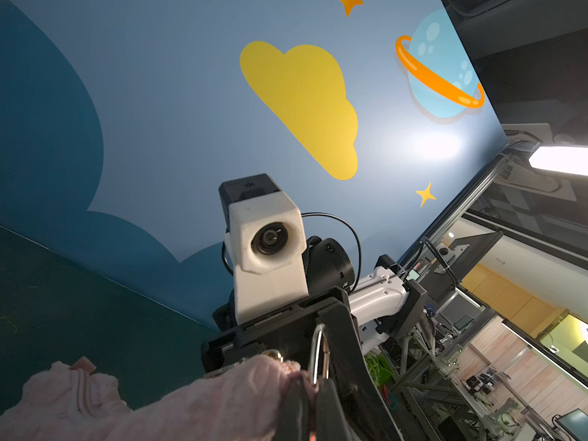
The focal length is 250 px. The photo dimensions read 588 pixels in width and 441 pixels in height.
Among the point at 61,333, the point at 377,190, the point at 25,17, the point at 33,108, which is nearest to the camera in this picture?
the point at 61,333

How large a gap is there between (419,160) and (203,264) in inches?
24.59

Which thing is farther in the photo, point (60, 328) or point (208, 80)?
point (208, 80)

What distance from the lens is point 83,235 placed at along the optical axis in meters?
0.593

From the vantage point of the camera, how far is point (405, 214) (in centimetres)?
72.1

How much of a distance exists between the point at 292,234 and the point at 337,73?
0.549 m

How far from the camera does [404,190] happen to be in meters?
0.696

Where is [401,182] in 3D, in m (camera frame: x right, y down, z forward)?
(0.299, -0.095, 0.687)

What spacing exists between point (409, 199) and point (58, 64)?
79.0 centimetres

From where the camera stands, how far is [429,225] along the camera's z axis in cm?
74.5

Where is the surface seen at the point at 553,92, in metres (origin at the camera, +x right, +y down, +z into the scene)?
(1.889, -0.870, 1.755)

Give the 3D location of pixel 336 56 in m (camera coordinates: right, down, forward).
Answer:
(0.094, -0.328, 0.568)

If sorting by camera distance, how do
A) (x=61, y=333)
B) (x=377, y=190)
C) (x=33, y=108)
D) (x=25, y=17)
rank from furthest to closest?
1. (x=377, y=190)
2. (x=33, y=108)
3. (x=25, y=17)
4. (x=61, y=333)

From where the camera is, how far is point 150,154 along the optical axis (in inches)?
22.48

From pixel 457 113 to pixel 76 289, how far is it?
0.924 meters

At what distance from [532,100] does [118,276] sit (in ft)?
8.958

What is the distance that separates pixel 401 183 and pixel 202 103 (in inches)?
20.35

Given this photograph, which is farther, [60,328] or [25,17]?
[25,17]

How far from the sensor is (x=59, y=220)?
0.575m

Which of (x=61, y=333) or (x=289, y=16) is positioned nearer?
(x=61, y=333)

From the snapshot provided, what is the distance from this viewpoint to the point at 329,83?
0.584m

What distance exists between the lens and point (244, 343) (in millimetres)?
157

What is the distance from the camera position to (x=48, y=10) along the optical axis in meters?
0.482
